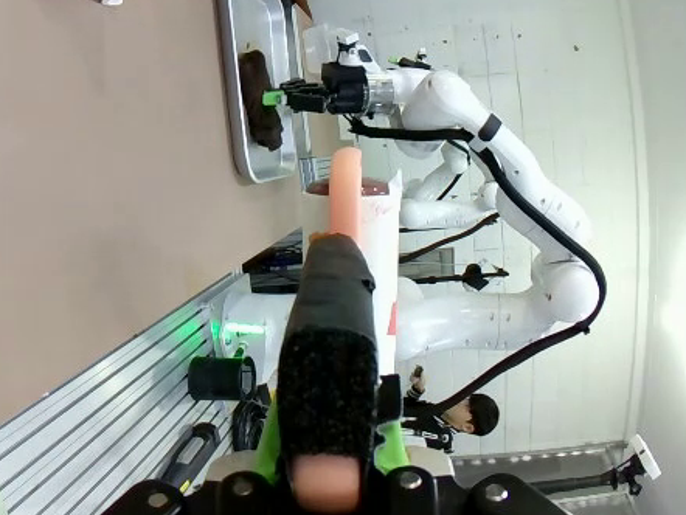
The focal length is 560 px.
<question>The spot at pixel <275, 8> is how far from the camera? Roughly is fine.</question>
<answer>The range from the camera to the spot at pixel <275, 8> is 3 feet.</answer>
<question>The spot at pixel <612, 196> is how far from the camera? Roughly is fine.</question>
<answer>The range from the camera to the spot at pixel <612, 196> is 13 feet.</answer>
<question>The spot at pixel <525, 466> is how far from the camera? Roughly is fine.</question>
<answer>The range from the camera to the spot at pixel <525, 466> is 14 feet.</answer>
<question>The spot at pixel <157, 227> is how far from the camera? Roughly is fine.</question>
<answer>The range from the camera to the spot at pixel <157, 227> is 2 feet.</answer>
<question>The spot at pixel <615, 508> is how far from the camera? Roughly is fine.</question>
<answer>The range from the camera to the spot at pixel <615, 508> is 12 feet.</answer>
